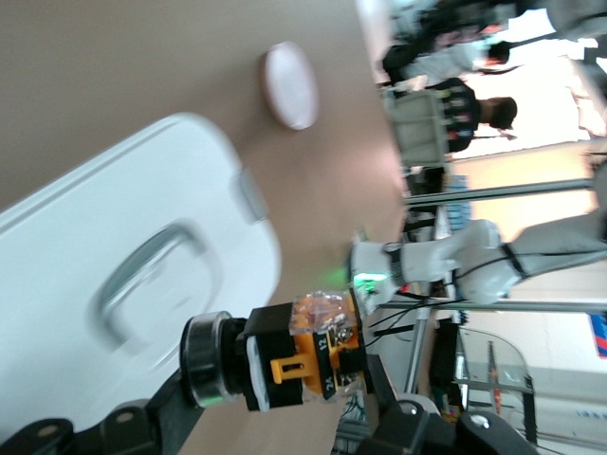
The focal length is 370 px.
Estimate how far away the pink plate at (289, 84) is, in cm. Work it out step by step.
Real size ≈ 18.0 cm
Opposite edges: (275, 44), (303, 129)
Apparent size = √((303 - 275)² + (129 - 44)²) = 89 px
Distance = focal length · real size / apparent size = 370 · 18.0 / 89 = 74.8 cm
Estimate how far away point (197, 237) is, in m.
0.365
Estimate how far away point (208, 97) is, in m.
0.580
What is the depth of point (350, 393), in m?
0.147
